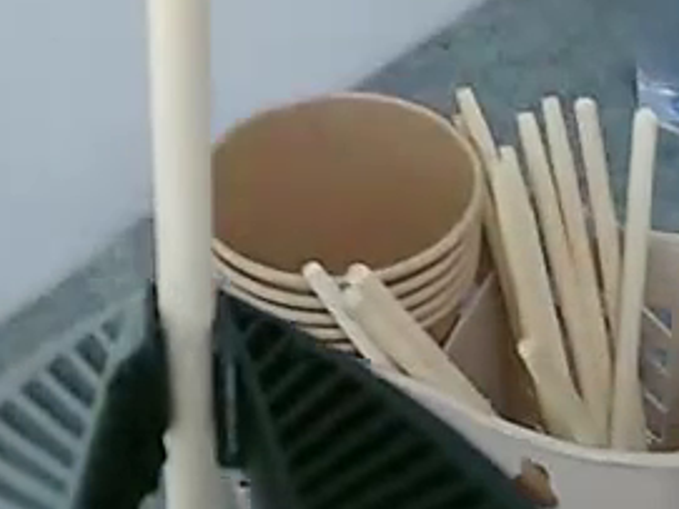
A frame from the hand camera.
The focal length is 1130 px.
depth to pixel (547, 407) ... 30cm
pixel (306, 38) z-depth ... 61cm
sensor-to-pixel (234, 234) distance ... 31cm
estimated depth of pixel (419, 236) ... 33cm
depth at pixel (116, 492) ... 10cm
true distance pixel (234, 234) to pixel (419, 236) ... 6cm
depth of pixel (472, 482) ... 10cm
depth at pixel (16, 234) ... 52cm
